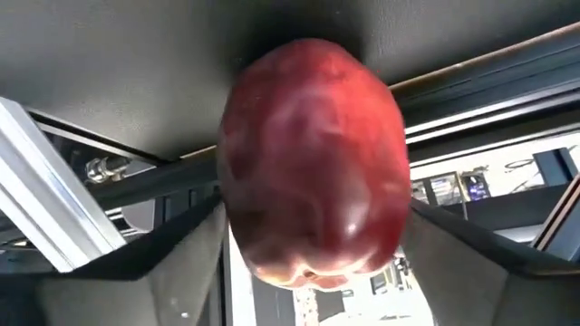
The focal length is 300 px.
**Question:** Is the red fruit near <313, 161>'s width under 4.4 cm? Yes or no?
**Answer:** no

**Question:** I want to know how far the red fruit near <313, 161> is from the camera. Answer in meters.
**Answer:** The red fruit near <313, 161> sits about 0.080 m away.

